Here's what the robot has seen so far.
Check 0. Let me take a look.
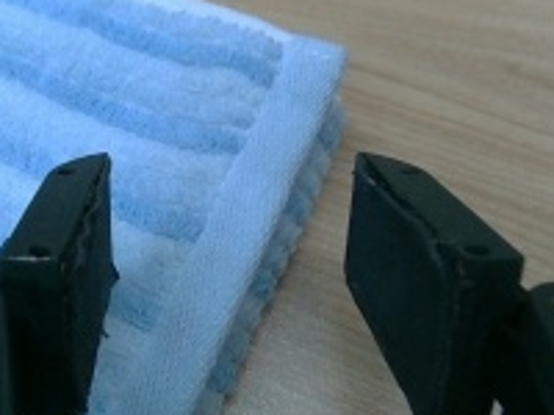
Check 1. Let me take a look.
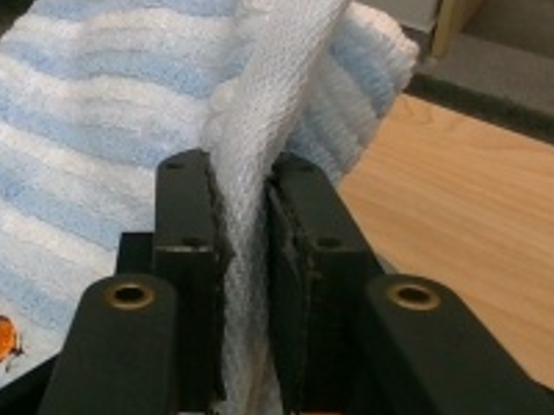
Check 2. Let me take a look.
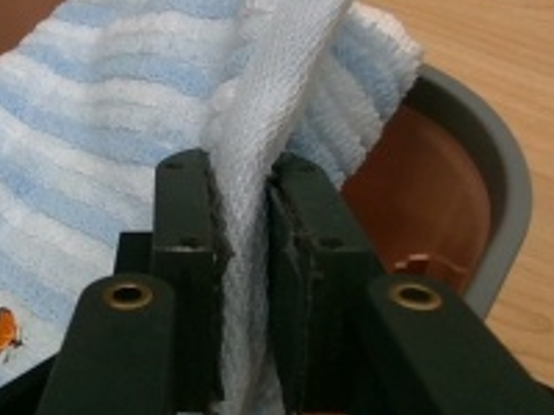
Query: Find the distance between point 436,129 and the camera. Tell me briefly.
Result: It's about 14.7 centimetres away.
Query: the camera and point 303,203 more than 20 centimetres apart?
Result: No
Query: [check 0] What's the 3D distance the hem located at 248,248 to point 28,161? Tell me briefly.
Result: Somewhere around 5.1 centimetres.
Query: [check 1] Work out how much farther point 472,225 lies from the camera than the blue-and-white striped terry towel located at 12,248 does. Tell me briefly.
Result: Estimated 21.3 centimetres.
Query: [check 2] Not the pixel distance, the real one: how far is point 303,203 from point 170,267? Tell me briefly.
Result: About 2.2 centimetres.
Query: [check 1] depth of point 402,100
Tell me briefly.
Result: Its depth is about 39.6 centimetres.
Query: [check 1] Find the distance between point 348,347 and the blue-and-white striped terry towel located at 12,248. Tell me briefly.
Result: My estimate is 7.2 centimetres.
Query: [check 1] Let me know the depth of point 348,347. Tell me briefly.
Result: 7.8 centimetres, roughly.
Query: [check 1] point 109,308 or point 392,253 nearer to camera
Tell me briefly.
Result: It looks like point 109,308 is nearer.
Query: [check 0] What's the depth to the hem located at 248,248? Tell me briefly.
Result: Depth: 10.7 centimetres.
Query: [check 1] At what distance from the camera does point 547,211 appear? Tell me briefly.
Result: Estimated at 33.6 centimetres.
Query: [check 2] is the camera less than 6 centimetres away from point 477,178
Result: No
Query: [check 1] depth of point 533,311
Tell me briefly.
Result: The depth is 29.5 centimetres.
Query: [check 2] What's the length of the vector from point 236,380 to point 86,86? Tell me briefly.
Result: It's about 9.3 centimetres.
